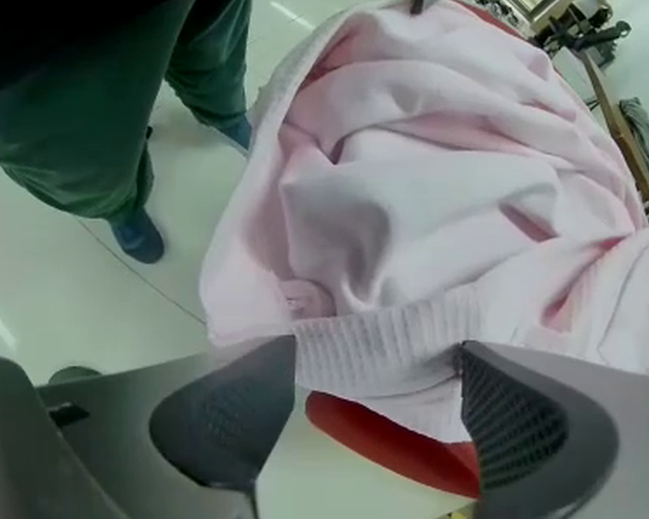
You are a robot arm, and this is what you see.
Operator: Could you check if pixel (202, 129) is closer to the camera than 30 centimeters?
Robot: No
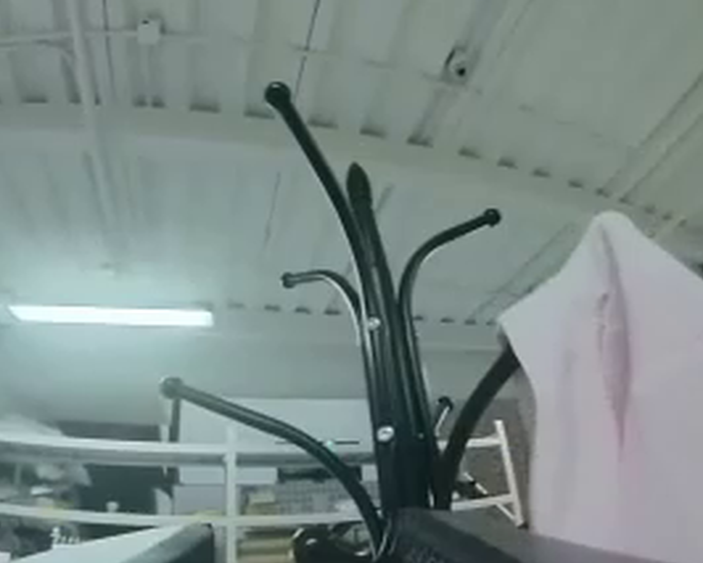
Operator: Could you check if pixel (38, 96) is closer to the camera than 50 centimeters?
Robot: No
